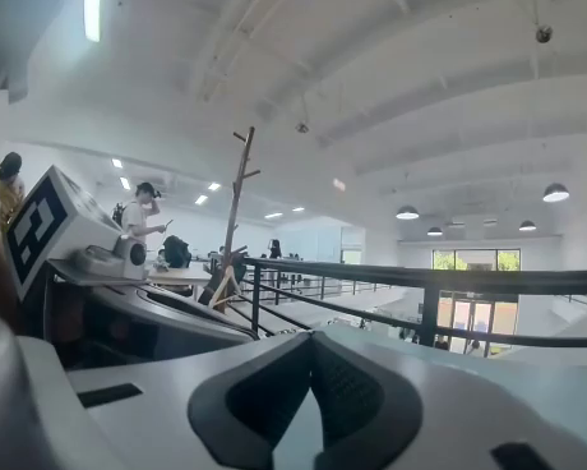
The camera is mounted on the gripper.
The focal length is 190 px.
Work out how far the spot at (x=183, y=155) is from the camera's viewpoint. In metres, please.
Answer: Maybe 2.775 metres.
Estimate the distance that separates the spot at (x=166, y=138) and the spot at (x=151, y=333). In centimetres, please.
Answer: About 349.7 centimetres, straight-line.
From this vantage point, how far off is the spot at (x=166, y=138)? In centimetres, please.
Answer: Its depth is about 257.4 centimetres.
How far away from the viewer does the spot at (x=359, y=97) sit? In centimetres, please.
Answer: Depth: 279.9 centimetres.
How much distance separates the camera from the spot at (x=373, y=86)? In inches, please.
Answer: The camera is 98.6 inches from the spot at (x=373, y=86).
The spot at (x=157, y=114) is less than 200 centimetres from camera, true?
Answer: no
